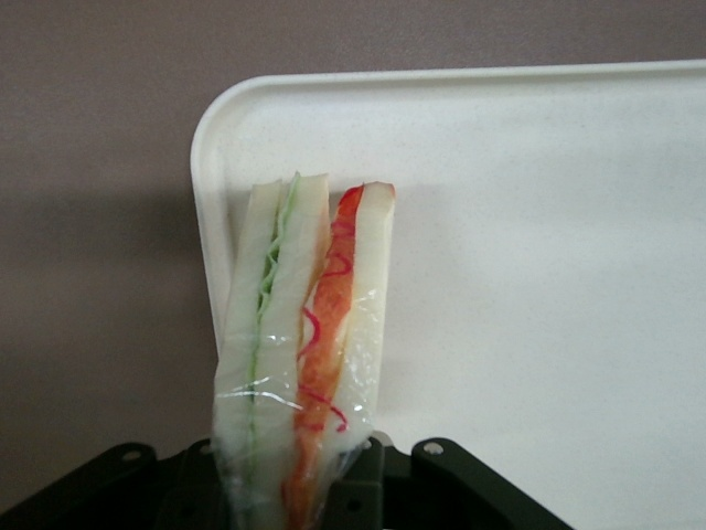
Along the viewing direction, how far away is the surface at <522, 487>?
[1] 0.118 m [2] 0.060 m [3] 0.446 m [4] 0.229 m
4
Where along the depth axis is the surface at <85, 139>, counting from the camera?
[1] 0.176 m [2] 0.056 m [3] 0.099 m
1
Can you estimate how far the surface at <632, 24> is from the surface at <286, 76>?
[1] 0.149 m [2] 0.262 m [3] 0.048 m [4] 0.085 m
1
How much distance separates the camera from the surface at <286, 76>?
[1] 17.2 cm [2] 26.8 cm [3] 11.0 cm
1
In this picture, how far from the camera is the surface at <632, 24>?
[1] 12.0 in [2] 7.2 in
2
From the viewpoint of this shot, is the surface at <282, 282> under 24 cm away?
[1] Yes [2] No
1
